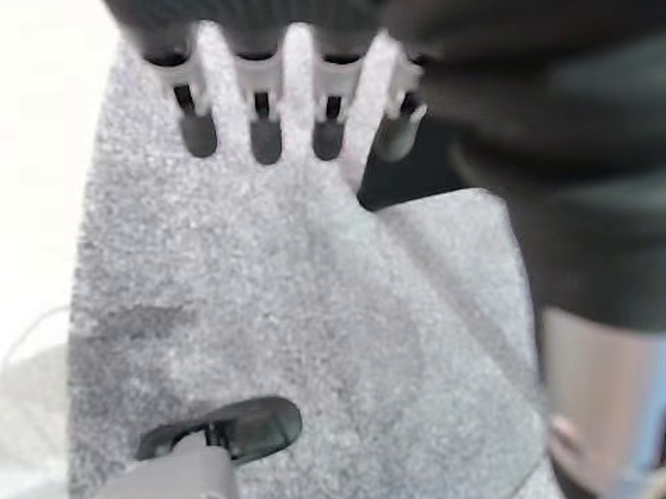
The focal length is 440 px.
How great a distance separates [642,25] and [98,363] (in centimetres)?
59.2

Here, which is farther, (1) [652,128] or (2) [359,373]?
(2) [359,373]

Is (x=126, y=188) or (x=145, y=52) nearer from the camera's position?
(x=145, y=52)

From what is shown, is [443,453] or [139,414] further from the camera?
[443,453]

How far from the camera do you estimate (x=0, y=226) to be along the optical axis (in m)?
0.52

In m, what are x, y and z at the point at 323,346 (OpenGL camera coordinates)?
(-0.015, -0.140, -0.617)

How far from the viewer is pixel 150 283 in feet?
1.84

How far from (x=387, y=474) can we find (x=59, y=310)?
48.2 centimetres

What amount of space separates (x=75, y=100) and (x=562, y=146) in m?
0.70

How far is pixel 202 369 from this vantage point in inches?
21.82

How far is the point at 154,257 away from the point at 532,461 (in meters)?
0.63

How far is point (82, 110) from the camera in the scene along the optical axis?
1.948ft

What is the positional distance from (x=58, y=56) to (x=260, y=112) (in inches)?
25.09

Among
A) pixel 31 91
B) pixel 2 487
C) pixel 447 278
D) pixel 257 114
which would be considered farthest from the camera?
pixel 447 278

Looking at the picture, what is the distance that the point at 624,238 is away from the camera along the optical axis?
0.163 ft

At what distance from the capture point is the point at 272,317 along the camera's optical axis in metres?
0.60

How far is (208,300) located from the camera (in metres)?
0.58

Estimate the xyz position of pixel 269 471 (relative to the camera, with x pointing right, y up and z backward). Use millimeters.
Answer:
(-82, -285, -548)

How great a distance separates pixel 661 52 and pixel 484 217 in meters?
0.78

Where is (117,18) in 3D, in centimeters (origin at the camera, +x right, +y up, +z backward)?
(-3.8, 4.1, -7.4)

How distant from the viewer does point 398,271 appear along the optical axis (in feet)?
2.28

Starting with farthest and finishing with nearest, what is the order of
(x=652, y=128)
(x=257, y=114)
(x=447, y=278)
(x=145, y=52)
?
(x=447, y=278) > (x=257, y=114) > (x=145, y=52) > (x=652, y=128)

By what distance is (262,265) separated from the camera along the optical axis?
620 millimetres
